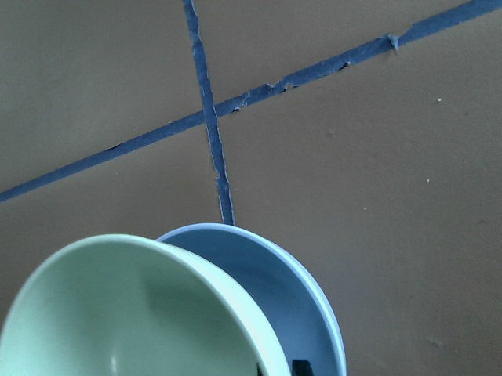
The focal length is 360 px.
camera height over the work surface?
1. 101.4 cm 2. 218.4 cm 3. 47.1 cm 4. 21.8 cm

4. 21.8 cm

